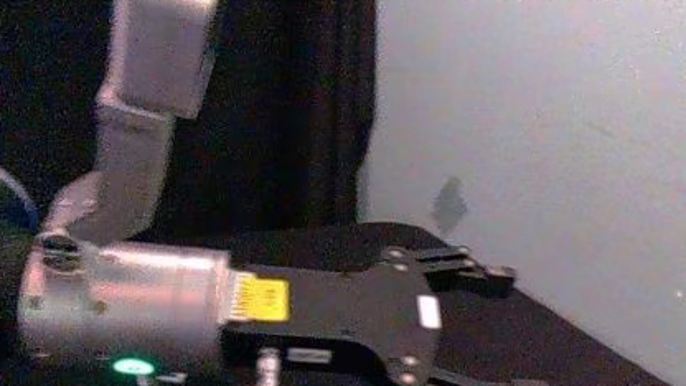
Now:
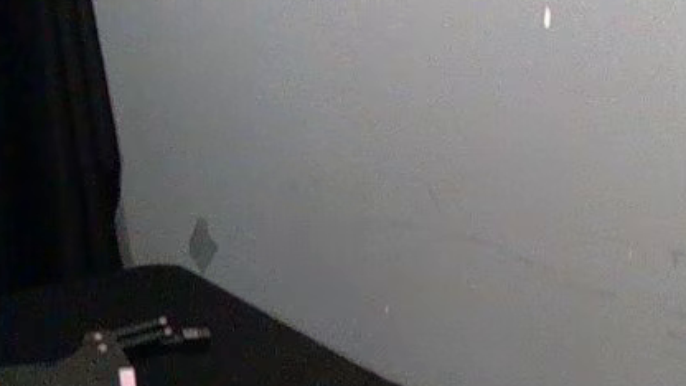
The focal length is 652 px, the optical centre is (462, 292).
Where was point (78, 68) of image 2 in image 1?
[352, 17]
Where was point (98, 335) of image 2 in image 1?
[396, 253]
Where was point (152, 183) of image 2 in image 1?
[405, 141]
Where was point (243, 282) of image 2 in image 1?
[492, 252]
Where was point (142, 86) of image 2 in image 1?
[413, 36]
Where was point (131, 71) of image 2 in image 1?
[403, 21]
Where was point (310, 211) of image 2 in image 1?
[596, 173]
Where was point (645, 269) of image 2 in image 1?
out of view
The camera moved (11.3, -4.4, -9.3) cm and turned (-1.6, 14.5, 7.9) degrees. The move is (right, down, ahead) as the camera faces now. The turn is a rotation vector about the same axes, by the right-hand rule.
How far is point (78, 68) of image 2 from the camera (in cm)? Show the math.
Match in image 1: (352, 17)
Lens distortion: small
Corrected for the turn = (352, 17) rotated by (1.6, -14.5, -7.9) degrees = (125, 1)
Disparity in y = 1 - 68 = -67 px
Pixels from centre = 1 - 292 = -291 px
Depth = (focal length × move down - pixels from centre × move ahead) / disparity = (652 × (-4.4) - (-291) × (-9.3)) / (-67) = (-2868.8 - 2706.3) / (-67) = -5575.1 / (-67) = 83.2 cm
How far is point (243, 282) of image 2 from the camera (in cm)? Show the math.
Match in image 1: (492, 252)
Lens distortion: small
Corrected for the turn = (492, 252) rotated by (1.6, -14.5, -7.9) degrees = (318, 240)
Disparity in x = 318 - 243 = 75 px
Pixels from centre = 318 - 462 = -144 px
Depth = (focal length × move right - pixels from centre × move ahead) / disparity = (652 × 11.3 - (-144) × (-9.3)) / 75 = (7367.6 - 1339.2) / 75 = 6028.4 / 75 = 80.4 cm
